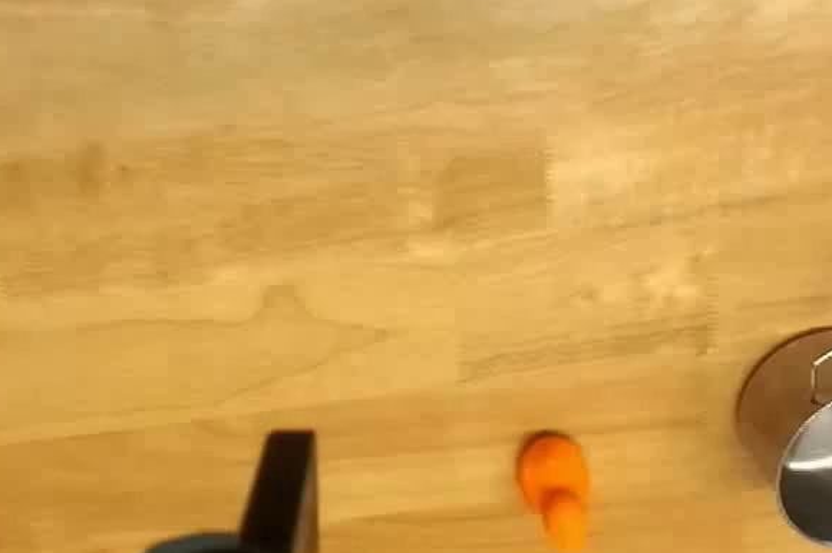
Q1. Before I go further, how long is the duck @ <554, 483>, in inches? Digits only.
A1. 2.4

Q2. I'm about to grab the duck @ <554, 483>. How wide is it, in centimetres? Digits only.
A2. 3.8

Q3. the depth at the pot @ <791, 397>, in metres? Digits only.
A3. 0.531

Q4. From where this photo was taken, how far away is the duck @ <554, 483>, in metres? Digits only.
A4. 0.555

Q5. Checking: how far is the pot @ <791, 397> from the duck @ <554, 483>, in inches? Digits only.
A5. 5.0

